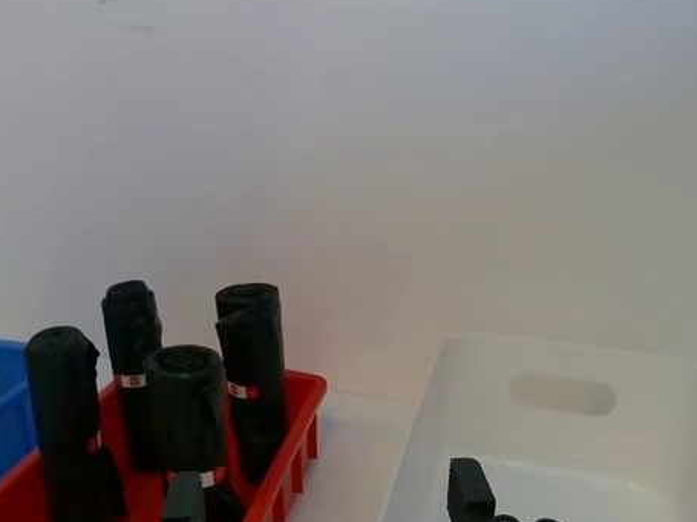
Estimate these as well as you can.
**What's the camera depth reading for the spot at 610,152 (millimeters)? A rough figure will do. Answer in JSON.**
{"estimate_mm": 491}

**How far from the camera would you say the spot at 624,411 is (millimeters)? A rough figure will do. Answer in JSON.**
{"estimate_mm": 466}

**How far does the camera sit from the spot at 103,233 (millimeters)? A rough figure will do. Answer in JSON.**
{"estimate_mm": 625}

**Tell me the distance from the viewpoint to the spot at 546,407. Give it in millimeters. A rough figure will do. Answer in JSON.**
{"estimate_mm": 485}

